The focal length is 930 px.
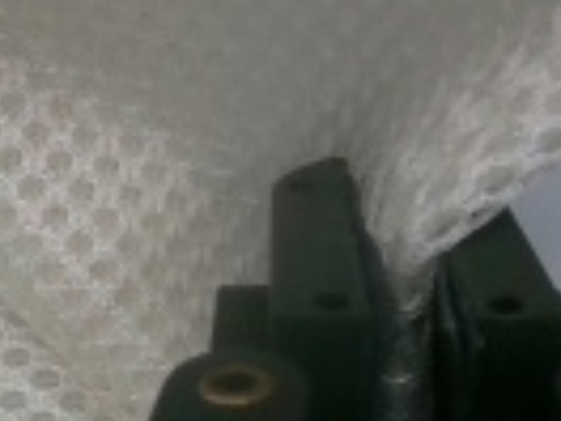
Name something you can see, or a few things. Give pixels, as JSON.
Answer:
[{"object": "mesh", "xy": [401, 312]}]

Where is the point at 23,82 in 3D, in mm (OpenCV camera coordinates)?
(-38, -19, 137)

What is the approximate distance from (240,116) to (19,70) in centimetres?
3.7

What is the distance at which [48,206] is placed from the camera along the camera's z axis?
138 millimetres

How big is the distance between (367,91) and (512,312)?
4.1cm

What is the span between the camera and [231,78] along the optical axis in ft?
0.398

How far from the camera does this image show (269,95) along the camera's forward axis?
119 millimetres

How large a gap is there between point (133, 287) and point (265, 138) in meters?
0.031

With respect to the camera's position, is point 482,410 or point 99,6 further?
point 99,6

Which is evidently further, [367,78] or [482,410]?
[367,78]

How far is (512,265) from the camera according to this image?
0.283ft

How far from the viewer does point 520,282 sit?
0.272ft

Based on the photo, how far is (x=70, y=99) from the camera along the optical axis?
13.4 centimetres

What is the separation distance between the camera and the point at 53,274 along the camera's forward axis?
5.44 inches

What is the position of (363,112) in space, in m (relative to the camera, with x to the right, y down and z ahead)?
(0.010, -0.012, 0.113)

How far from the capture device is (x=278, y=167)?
0.398 feet

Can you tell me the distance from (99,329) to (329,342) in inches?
2.61
